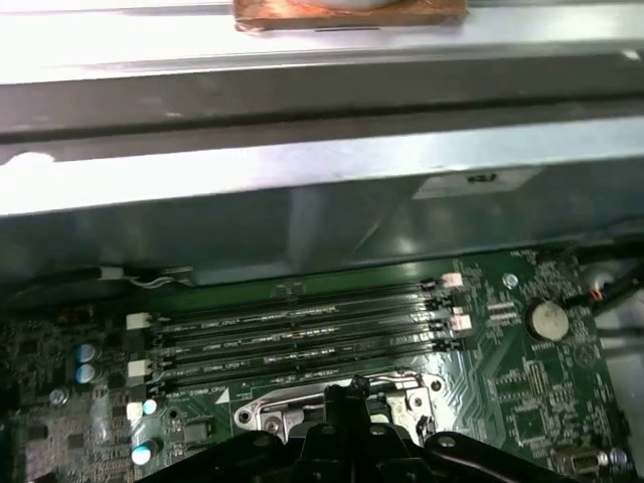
distance from the surface at (566, 280) to the surface at (237, 159) is roughly 8.8 inches
Along the camera's viewing axis, the surface at (237, 159) is 2.2 inches out.
Relative to the camera, the surface at (566, 280) sits at a depth of 8.7 inches.
Of the surface at (343, 273) and the surface at (394, 453), the one farther from the camera is the surface at (343, 273).
As the crow flies, the surface at (394, 453) to the surface at (421, 128) is 3.4 inches.
